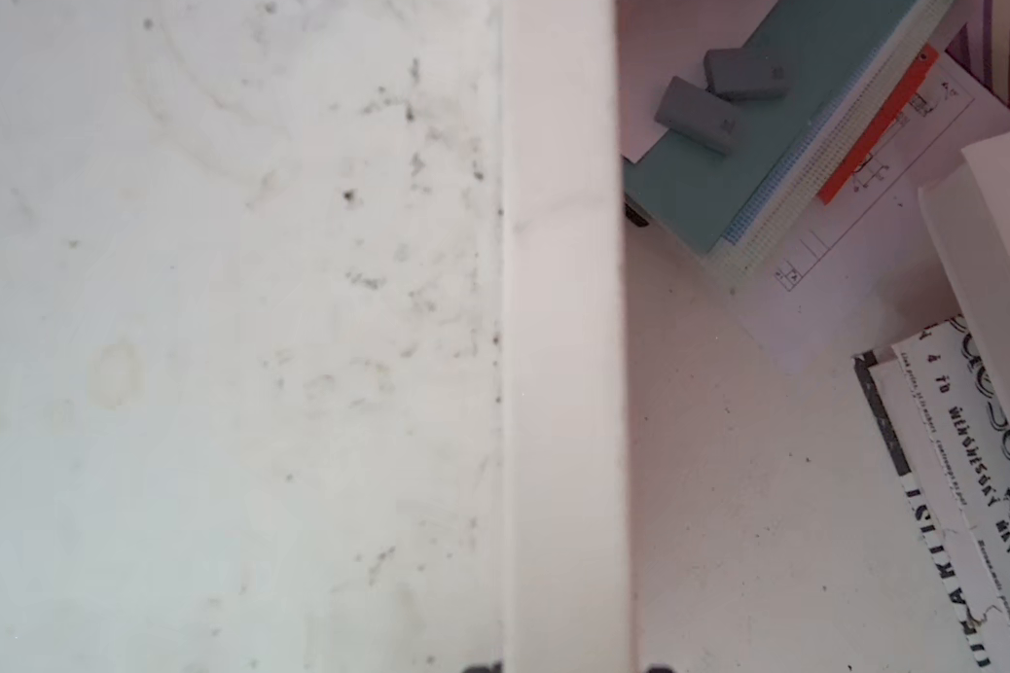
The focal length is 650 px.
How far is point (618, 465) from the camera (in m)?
0.079
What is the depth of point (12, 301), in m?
0.109
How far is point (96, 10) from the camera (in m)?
0.117
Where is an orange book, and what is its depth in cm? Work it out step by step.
Position in the image: (902, 94)
Endpoints: (825, 202), (934, 48)
Size in pixels = √((934 − 825)² + (202 − 48)²) = 189 px
Physical size ≈ 11.0 cm
Distance = focal length × physical size ÷ size in pixels = 650 × 11.0 ÷ 189 = 37.8 cm
